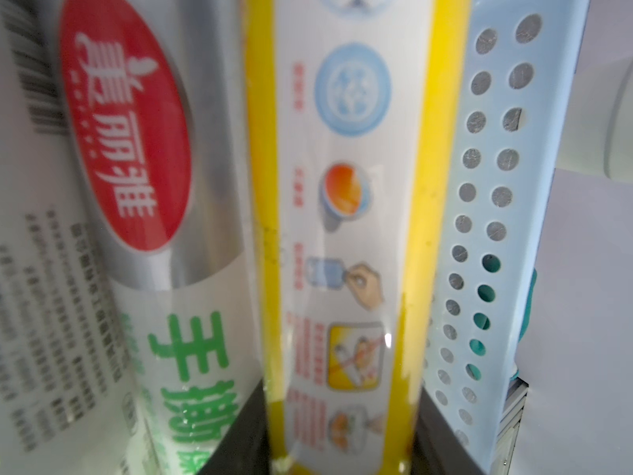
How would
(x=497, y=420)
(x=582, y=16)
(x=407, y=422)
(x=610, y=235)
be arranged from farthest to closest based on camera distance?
(x=610, y=235)
(x=497, y=420)
(x=582, y=16)
(x=407, y=422)

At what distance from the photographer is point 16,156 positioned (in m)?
0.054

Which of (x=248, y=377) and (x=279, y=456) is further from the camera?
(x=248, y=377)

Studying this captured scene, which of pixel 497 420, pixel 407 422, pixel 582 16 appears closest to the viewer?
pixel 407 422

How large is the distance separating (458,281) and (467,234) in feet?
0.080

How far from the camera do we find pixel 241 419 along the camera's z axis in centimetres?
7.4

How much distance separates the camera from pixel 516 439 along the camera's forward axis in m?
0.504

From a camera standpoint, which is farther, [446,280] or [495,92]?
[446,280]

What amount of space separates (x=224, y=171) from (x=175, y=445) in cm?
8.1

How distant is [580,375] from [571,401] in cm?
5.4

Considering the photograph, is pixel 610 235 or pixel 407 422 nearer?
pixel 407 422

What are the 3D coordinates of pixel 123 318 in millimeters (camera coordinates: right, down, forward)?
(-52, 20, 75)

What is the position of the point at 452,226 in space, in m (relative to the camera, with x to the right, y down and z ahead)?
(0.070, -0.005, 0.133)

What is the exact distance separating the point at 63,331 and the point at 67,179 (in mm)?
33

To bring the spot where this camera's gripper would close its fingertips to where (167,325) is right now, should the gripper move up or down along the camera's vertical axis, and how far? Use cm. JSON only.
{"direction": "up", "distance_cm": 2.7}

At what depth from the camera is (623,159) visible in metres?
0.179

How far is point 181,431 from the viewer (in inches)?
3.32

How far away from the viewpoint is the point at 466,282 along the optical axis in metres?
0.132

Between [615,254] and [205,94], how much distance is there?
0.493m

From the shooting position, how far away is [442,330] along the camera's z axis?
148mm

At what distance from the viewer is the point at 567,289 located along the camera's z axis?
0.376 metres

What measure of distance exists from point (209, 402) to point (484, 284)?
124 mm

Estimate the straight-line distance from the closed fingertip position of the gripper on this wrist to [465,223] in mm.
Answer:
93

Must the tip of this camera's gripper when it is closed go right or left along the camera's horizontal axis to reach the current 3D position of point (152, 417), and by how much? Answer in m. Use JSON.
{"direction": "left", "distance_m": 0.055}

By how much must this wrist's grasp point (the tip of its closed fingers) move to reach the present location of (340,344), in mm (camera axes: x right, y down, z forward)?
(0, -28, -40)

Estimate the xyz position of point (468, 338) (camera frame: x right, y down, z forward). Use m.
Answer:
(0.081, 0.050, 0.137)

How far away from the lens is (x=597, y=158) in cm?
19.2
